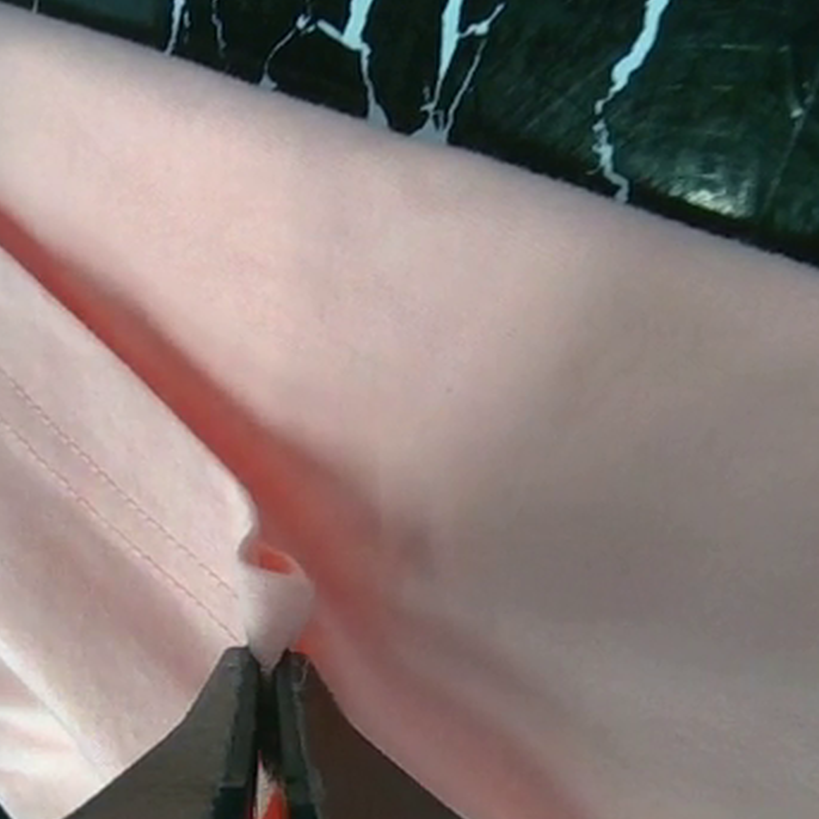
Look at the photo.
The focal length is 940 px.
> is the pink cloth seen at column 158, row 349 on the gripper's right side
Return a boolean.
false
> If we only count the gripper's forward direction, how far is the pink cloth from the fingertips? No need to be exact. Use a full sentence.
Projected onto the approach axis, the distance from the fingertips to the pink cloth comes to 57 mm.
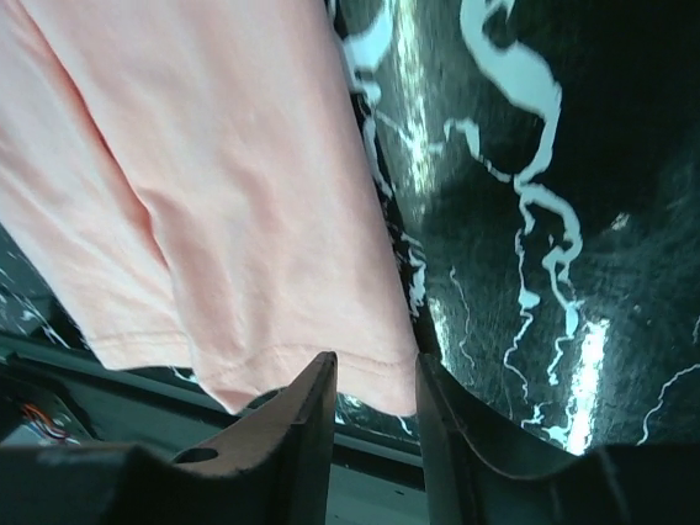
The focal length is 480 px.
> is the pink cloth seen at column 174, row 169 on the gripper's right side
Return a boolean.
false
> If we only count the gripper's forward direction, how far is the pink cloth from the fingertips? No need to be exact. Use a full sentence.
Projected onto the approach axis, the distance from the fingertips to the pink cloth comes to 82 mm.
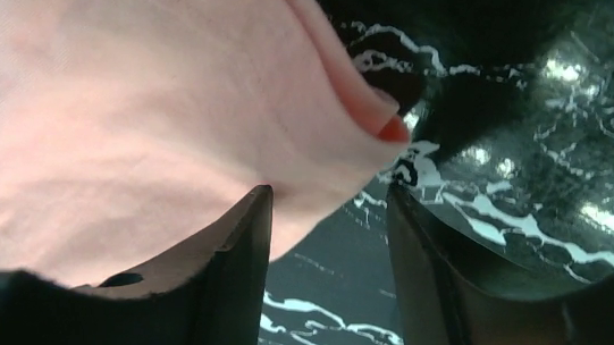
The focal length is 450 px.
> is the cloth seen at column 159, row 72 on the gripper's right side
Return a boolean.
false
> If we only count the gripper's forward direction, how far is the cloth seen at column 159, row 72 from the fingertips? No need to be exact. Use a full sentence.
Projected onto the approach axis, the distance from the fingertips to the cloth seen at column 159, row 72 comes to 22 mm.
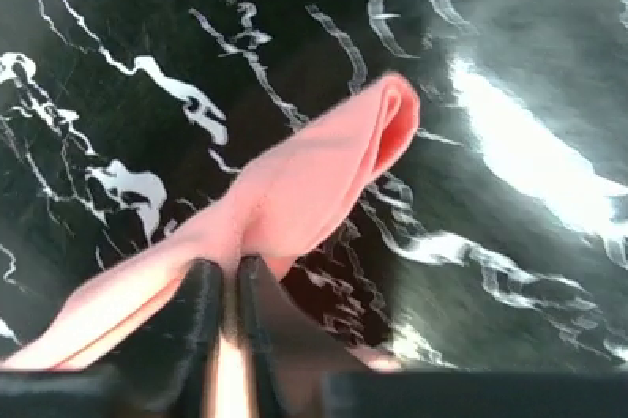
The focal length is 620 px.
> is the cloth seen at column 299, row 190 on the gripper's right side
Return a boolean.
true
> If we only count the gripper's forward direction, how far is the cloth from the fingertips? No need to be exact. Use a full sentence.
Projected onto the approach axis, the distance from the fingertips to the cloth comes to 35 mm.
